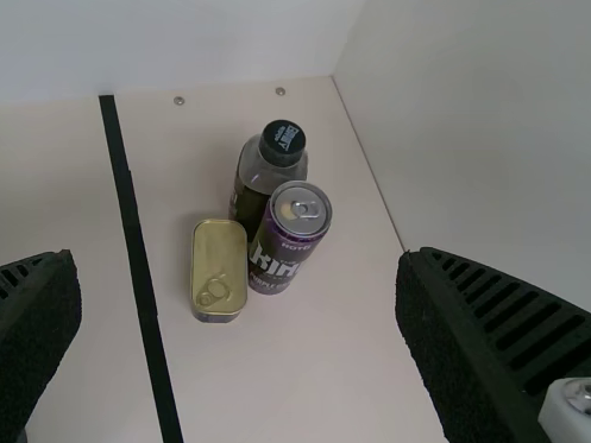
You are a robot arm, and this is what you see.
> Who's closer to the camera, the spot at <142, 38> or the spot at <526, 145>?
The spot at <526, 145>.
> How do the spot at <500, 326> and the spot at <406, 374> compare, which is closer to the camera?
The spot at <500, 326>.
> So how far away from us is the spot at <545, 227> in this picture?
39.7 centimeters.
